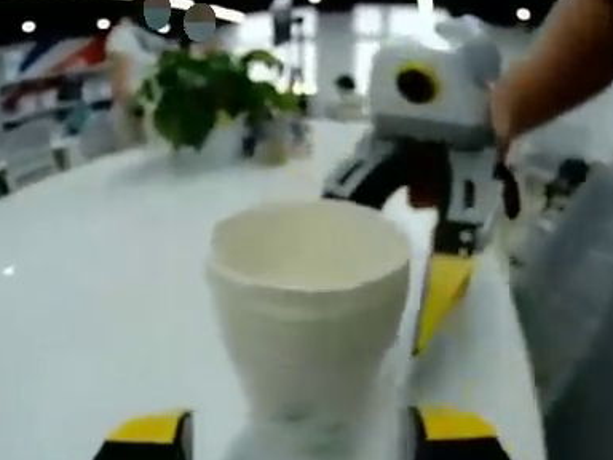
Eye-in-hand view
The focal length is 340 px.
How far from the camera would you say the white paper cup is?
104 mm
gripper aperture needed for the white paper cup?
62 mm
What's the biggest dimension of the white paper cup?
91 mm
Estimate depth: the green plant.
587 mm
